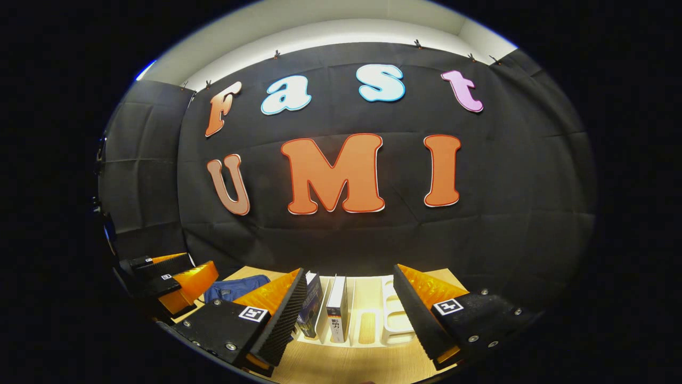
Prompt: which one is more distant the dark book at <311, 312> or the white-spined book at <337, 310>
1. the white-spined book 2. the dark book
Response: 2

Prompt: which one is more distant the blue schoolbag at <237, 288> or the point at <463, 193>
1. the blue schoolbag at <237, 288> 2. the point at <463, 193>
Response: 2

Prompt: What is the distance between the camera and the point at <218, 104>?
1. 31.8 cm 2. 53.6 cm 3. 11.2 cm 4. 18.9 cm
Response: 2

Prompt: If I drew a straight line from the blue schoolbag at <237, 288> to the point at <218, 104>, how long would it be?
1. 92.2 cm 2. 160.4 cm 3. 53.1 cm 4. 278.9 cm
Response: 1

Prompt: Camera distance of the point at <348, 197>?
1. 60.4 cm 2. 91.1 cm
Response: 1

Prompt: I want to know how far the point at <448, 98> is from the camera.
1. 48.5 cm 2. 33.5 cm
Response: 1

